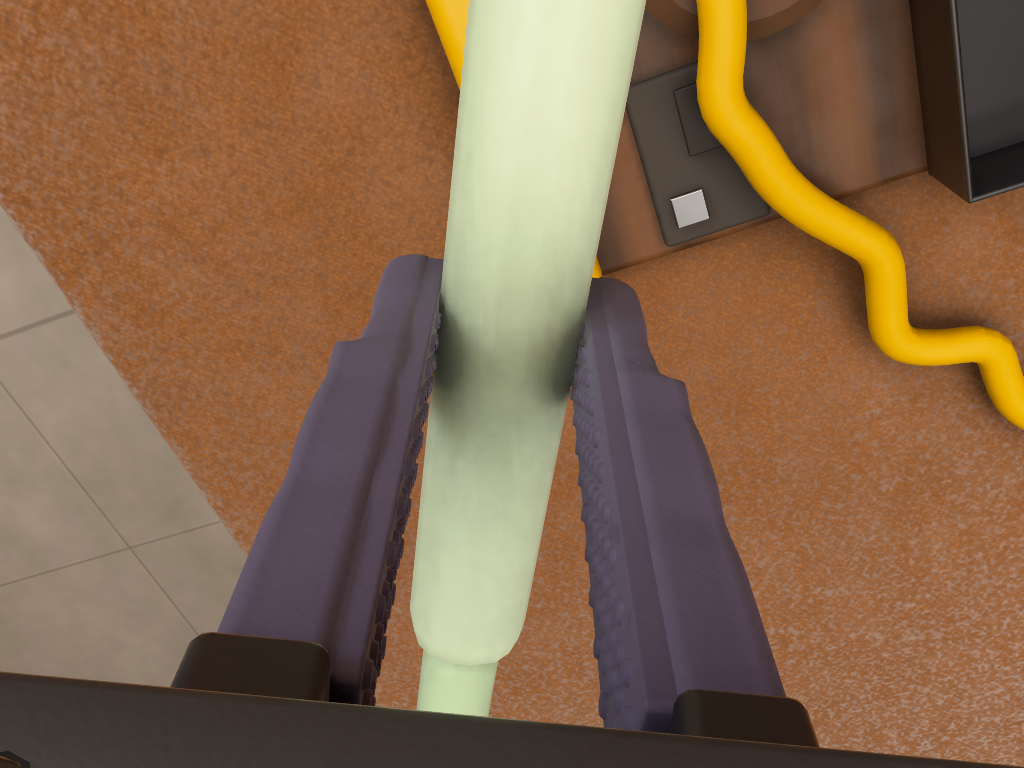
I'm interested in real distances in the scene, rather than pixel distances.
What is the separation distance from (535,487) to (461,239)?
0.168ft

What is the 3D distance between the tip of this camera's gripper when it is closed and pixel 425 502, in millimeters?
42

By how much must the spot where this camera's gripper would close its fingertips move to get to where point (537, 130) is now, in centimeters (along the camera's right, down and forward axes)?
(0.4, -2.2, -4.3)

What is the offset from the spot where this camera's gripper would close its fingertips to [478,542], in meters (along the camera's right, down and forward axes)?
(-0.006, 0.046, -0.003)

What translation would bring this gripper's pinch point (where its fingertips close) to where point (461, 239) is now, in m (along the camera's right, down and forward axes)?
(-0.008, -0.008, -0.030)

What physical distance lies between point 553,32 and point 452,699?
0.484ft

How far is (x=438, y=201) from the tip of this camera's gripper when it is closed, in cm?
29.1

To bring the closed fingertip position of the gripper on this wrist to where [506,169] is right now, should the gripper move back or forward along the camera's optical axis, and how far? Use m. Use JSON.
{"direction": "back", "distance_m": 0.040}

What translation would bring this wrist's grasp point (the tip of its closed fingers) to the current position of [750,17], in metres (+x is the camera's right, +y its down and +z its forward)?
(0.102, -0.141, 0.194)

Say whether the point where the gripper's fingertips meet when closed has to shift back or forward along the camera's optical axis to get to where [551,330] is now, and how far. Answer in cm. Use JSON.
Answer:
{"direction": "back", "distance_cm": 2.5}

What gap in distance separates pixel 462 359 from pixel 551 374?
1.6cm

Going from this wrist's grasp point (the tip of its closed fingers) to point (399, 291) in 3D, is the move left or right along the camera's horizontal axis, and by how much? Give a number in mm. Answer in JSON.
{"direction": "left", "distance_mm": 19}

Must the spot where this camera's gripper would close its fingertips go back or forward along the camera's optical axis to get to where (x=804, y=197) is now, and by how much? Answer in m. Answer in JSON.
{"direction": "forward", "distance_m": 0.225}

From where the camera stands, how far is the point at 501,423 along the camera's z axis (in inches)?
5.93

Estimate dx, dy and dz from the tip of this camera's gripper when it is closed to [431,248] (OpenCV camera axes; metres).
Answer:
(-0.043, -0.058, 0.291)

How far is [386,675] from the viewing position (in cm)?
63.5

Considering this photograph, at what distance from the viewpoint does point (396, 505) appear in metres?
0.099

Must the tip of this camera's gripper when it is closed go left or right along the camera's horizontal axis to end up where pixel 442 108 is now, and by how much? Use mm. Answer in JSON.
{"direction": "left", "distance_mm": 34}

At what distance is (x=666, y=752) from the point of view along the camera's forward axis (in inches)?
2.42

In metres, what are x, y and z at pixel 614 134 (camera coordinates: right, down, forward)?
(0.016, -0.038, 0.130)
